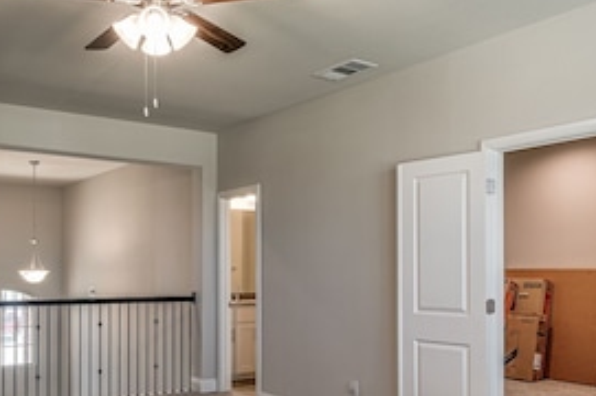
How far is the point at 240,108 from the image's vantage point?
18.1 ft

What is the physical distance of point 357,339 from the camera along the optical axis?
15.7 ft

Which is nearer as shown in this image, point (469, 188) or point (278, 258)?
point (469, 188)

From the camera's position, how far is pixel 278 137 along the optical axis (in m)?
5.69

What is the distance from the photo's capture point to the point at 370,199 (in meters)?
4.78

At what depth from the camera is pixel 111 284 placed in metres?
8.93

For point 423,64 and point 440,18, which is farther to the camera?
point 423,64

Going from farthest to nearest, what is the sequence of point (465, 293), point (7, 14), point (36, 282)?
point (36, 282), point (465, 293), point (7, 14)

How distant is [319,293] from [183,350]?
2132mm

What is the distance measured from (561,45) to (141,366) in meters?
5.98

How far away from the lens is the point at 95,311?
8.38 metres

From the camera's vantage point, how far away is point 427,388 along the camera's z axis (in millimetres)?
4104

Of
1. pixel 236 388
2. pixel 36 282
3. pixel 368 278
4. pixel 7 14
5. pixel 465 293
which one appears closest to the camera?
pixel 7 14

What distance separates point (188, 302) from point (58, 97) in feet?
8.31

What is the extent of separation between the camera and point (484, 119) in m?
4.06

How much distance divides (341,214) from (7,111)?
116 inches

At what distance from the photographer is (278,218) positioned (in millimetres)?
5614

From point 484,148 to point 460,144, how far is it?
8.2 inches

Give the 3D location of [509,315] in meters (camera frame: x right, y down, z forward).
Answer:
(2.09, 1.22, 6.49)

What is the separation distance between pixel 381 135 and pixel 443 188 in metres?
0.76

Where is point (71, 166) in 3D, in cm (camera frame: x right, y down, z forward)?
(-327, -45, 867)

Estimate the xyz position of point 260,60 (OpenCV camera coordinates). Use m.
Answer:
(-0.27, -0.90, 4.29)

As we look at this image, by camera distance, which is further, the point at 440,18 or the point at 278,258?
the point at 278,258
